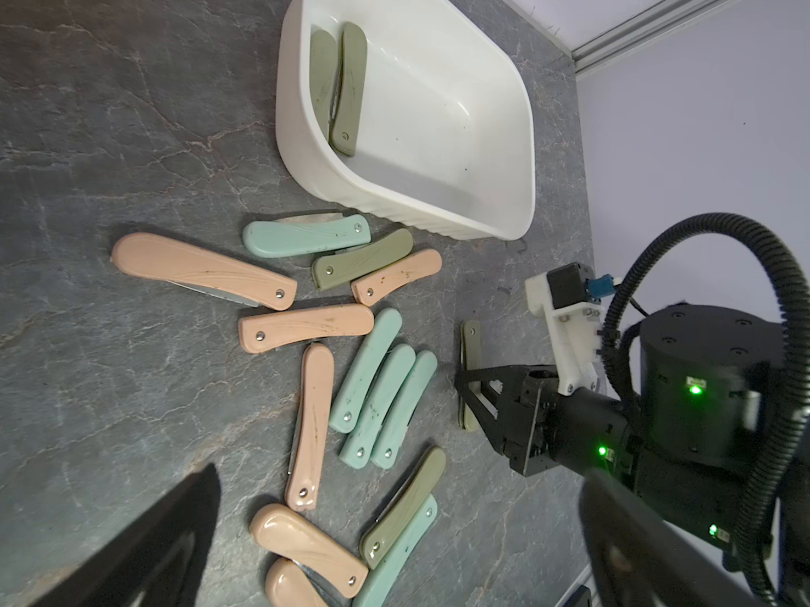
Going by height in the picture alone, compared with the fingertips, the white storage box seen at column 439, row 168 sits higher.
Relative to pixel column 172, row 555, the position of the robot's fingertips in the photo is higher.
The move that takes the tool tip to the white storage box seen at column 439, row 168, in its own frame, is 52 mm right, 18 mm up and 312 mm forward.
